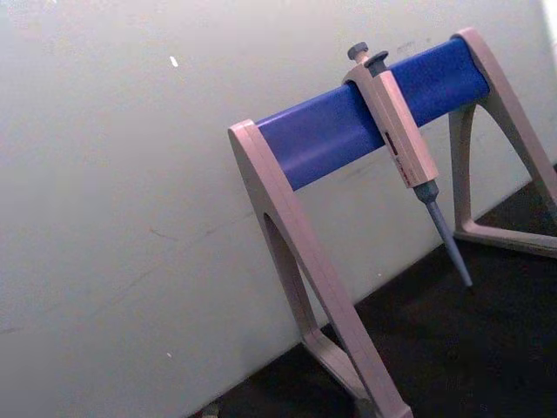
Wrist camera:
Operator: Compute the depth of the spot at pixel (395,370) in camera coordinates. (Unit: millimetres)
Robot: 260 mm
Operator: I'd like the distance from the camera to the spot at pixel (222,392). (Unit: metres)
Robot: 0.421 m
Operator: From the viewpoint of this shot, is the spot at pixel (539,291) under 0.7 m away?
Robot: Yes
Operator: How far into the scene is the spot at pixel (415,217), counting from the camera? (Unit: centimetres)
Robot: 46.7 cm
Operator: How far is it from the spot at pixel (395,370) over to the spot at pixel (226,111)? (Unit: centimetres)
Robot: 28.8 cm
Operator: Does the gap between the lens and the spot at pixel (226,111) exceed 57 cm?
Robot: No
